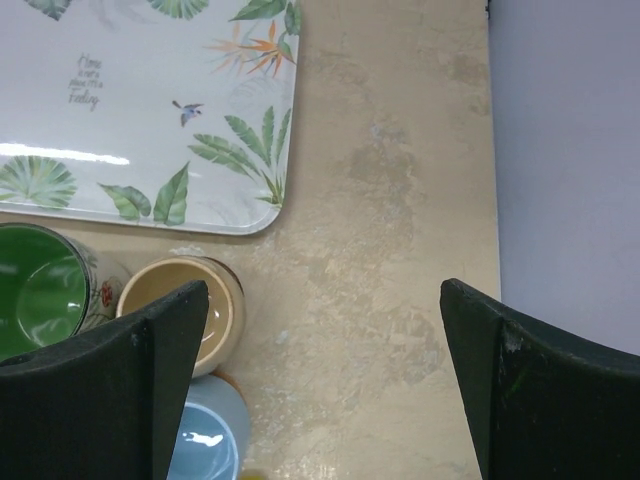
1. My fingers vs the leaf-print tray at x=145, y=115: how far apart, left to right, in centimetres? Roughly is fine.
19 cm left
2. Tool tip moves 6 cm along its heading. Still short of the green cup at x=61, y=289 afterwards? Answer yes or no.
yes
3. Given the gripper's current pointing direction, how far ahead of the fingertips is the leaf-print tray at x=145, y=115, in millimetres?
280 mm
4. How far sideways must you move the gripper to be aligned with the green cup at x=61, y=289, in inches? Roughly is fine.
10 in left
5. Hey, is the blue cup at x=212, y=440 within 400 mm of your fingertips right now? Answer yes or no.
yes
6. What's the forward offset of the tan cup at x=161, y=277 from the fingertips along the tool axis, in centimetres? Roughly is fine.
9 cm
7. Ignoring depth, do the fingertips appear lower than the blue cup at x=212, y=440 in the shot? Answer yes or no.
no
